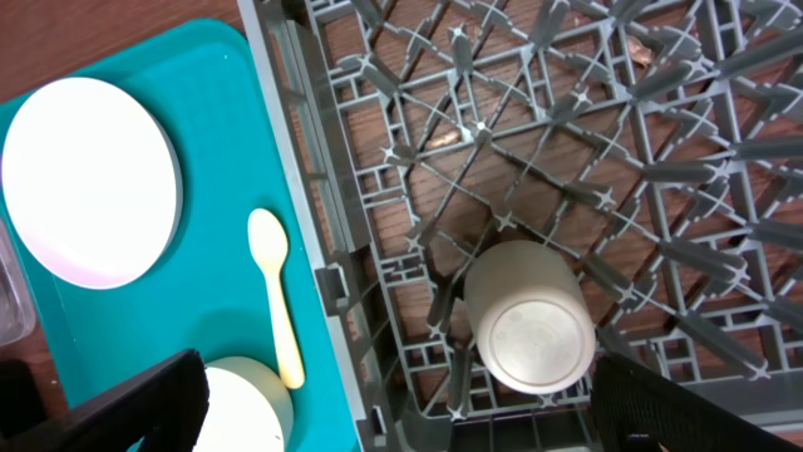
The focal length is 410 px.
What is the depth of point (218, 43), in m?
0.340
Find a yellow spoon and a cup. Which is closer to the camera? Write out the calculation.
Yellow spoon: at (266, 231), depth ≈ 33.9 cm
Cup: at (531, 322), depth ≈ 19.6 cm
Compare the depths: 19.6 < 33.9
Answer: cup
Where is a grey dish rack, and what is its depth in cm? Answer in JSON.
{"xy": [712, 42], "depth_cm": 25.8}
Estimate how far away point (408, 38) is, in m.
0.295
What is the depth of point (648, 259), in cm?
29.1
